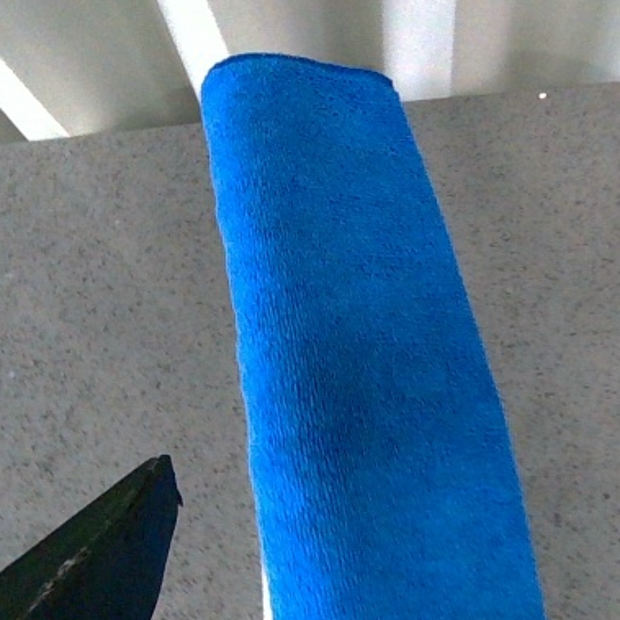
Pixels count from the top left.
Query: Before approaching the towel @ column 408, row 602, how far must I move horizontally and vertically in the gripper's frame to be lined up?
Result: right: 0.2 cm, then down: 10.2 cm
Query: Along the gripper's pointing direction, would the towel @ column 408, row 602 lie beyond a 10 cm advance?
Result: no
